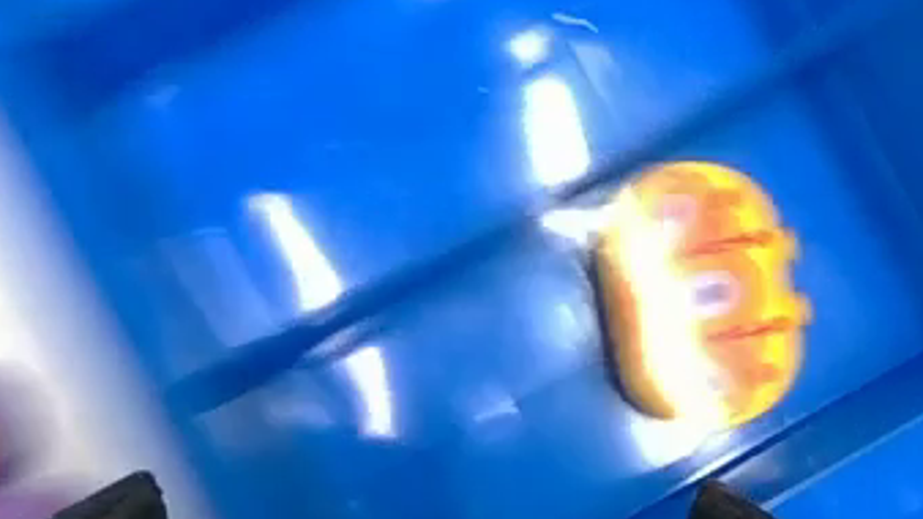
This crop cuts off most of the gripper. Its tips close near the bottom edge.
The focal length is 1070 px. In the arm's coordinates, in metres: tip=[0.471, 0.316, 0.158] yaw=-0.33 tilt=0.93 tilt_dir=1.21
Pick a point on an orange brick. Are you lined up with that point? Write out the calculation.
Orange brick: at (700, 288)
Where the gripper would land if it went straight down: (427, 468)
Error right in the picture ≈ 0.066 m
Error up in the picture ≈ 0.046 m
Picture right, in the arm's axes = (cos(yaw), sin(yaw)) = (cos(-0.33), sin(-0.33)) = (0.946, -0.324)
Picture up, in the arm's axes = (-sin(yaw), cos(yaw)) = (0.324, 0.946)
Move = error right · picture right + error up · picture up = 0.066 · (0.946, -0.324) + 0.046 · (0.324, 0.946) = (0.077, 0.022) m
Target = tip + move = (0.471, 0.316) + (0.077, 0.022) = (0.548, 0.338) m
Length of the move = √(0.077² + 0.022²) = 0.080 m
Lined up (within 0.02 m)? 0.080 ≥ 0.02, so no
